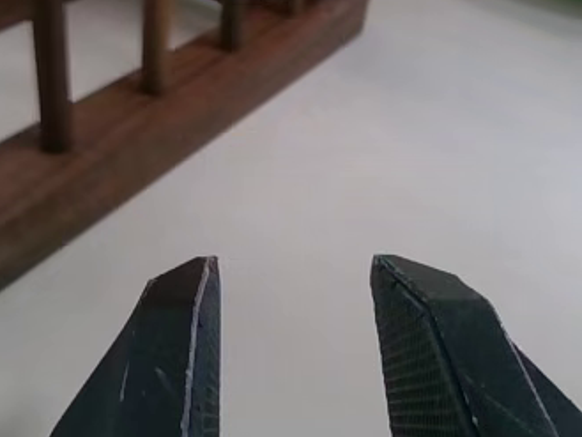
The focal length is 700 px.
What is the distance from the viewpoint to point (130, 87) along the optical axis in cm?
19.6

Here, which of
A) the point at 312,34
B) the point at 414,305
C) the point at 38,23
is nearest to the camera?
the point at 414,305

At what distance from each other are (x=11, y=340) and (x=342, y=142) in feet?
0.397

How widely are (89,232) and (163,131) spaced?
0.036 meters

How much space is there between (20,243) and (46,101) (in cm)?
3.3

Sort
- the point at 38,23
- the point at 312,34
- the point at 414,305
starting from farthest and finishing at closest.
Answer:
the point at 312,34
the point at 38,23
the point at 414,305

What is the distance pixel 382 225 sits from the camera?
19.4 centimetres

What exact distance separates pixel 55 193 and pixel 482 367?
0.116 meters

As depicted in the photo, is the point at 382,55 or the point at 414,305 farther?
the point at 382,55

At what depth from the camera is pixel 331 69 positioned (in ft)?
0.849

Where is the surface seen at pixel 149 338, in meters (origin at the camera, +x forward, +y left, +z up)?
(0.074, 0.015, -0.013)

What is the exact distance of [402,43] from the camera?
0.286 meters

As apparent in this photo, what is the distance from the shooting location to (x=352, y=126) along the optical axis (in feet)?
0.761

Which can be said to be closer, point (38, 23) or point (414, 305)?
point (414, 305)

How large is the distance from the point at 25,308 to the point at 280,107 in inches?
4.54

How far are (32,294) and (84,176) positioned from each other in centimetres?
3.1

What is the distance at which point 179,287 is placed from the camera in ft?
0.275

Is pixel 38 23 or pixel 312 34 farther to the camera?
pixel 312 34

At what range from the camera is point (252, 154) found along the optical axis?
0.211 meters

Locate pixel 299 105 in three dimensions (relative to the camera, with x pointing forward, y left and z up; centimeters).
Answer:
(23.7, -0.3, 3.8)

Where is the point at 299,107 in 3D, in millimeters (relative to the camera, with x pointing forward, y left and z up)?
(236, -3, 37)

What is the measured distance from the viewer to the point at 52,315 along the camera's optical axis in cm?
15.0

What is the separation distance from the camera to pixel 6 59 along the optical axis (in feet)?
0.757
